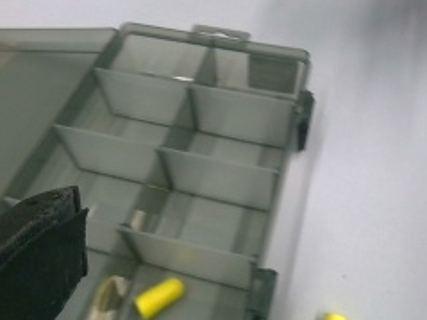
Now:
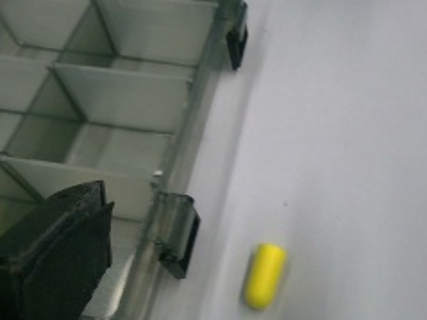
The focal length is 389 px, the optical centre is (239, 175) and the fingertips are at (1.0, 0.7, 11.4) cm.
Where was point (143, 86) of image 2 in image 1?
[237, 173]
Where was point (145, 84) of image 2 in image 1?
[239, 172]
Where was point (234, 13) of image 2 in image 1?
[306, 108]
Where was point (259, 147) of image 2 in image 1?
[322, 223]
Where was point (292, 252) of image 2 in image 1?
out of view
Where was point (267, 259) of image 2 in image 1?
out of view
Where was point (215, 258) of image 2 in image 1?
out of view
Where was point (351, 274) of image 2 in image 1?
out of view
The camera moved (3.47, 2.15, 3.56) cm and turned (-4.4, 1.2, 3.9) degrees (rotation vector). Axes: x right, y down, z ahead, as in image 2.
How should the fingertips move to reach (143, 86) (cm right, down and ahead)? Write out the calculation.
In image 1: (237, 173)
Lens distortion: small
Without the rotation = (237, 173) rotated by (4.4, -1.2, -3.9) degrees = (228, 143)
Shift in x = 228 - 143 = 85 px
Pixels from centre = 228 - 239 = -11 px
Depth = (focal length * move right - pixels from centre * move ahead) / shift = (389 * 3.47 - (-11) * 3.56) / 85 = (1349.83 - (-39.16)) / 85 = 1388.99 / 85 = 16.3 cm
Right of the camera = (x - centre x) * depth / focal length = (143 - 239) * 16.3 / 389 = -4.0 cm
Down from the camera = (y - centre y) * depth / focal length = (86 - 175) * 16.3 / 389 = -3.7 cm
Offset = (right, down, depth) - fingertips = (-4.0, -3.7, 16.3) - (1.0, 0.7, 11.4) = (-5.0, -4.4, 4.9) cm
Between the fingers? no
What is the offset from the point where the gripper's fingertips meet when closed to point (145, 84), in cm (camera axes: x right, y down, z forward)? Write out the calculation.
In image 1: (239, 172)
Lens distortion: small
Without the rotation = (239, 172) rotated by (4.4, -1.2, -3.9) degrees = (230, 142)
Shift in x = 230 - 145 = 85 px
Pixels from centre = 230 - 239 = -9 px
Depth = (focal length * move right - pixels from centre * move ahead) / shift = (389 * 3.47 - (-9) * 3.56) / 85 = (1349.83 - (-32.04)) / 85 = 1381.87 / 85 = 16.3 cm
Right of the camera = (x - centre x) * depth / focal length = (145 - 239) * 16.3 / 389 = -3.9 cm
Down from the camera = (y - centre y) * depth / focal length = (84 - 175) * 16.3 / 389 = -3.8 cm
Offset = (right, down, depth) - fingertips = (-3.9, -3.8, 16.3) - (1.0, 0.7, 11.4) = (-4.9, -4.5, 4.9) cm
Between the fingers? no
